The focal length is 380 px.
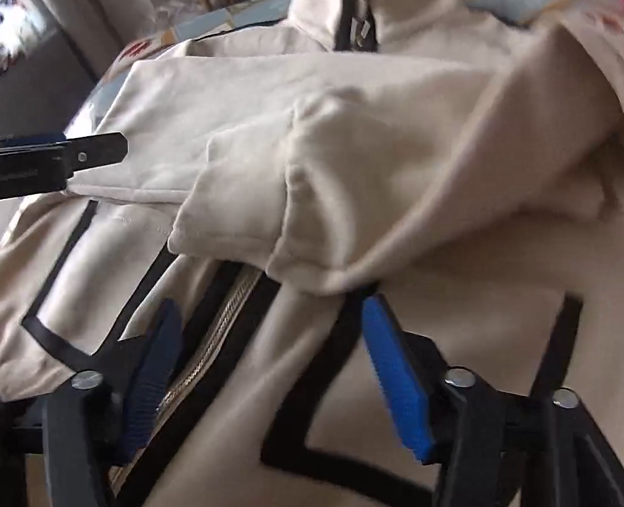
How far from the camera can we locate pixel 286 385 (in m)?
0.14

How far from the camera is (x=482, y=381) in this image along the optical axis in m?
0.08

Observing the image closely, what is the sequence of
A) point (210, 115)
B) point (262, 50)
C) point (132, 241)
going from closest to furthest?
point (132, 241), point (210, 115), point (262, 50)

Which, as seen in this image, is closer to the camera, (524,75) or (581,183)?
(524,75)

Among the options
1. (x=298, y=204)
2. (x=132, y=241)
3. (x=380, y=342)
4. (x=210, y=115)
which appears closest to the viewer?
(x=380, y=342)

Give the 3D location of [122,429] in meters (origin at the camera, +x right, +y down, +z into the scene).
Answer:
(-0.037, 0.038, 0.065)

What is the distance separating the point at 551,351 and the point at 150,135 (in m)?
0.29

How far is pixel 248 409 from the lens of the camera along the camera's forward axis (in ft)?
0.46

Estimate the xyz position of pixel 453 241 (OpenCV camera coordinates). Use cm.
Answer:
(6.4, -0.4, 16.4)

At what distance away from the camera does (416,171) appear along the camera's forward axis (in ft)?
0.55

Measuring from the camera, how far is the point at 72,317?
18.3 cm

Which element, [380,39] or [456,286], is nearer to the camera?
[456,286]

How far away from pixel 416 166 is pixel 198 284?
123mm

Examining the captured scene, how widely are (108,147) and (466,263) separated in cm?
18.0

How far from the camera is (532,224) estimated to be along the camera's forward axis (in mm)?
157

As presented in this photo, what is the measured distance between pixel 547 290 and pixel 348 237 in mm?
90

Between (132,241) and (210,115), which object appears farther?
(210,115)

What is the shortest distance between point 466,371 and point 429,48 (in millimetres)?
254

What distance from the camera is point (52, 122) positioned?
1116mm

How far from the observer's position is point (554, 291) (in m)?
0.14

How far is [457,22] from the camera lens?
0.26m

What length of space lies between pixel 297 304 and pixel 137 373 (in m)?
0.09

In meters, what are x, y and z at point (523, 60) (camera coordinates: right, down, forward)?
(0.079, -0.067, 0.109)
